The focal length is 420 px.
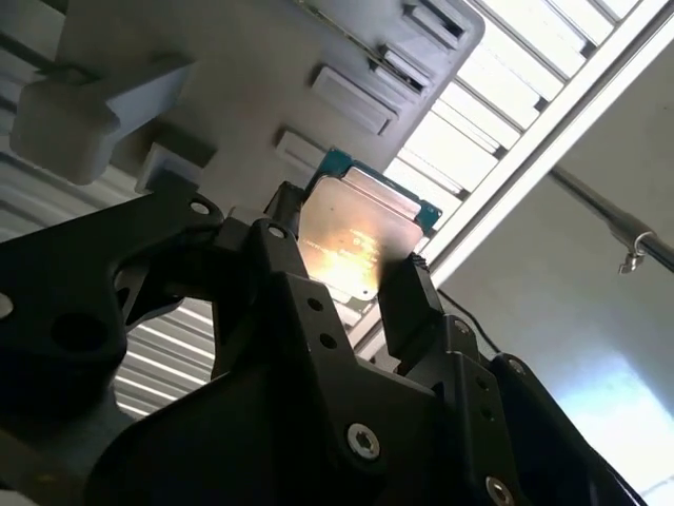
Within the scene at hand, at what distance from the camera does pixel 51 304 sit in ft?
0.21

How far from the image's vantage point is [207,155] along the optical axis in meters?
0.28

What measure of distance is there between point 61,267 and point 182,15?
0.23 metres

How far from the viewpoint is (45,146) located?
14.8cm

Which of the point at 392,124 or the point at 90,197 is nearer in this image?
the point at 392,124

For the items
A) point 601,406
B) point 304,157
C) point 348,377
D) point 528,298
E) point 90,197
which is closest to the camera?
point 348,377

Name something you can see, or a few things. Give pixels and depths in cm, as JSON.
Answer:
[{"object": "cpu", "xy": [358, 240], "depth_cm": 13.9}]

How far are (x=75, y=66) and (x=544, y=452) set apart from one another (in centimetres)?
31.6

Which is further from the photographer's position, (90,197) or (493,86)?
(90,197)

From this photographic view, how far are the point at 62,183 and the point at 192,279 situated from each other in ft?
0.89

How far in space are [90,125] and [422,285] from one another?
128 mm

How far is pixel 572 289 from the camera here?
141.8cm

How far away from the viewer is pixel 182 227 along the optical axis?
0.315 ft

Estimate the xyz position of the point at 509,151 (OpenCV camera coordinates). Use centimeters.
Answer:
(12.6, -7.3, 30.2)

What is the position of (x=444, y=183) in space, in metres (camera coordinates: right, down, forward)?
(0.082, -0.052, 0.315)

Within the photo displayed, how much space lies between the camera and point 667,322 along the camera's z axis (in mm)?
1499

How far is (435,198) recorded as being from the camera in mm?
321

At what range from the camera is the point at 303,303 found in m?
0.08
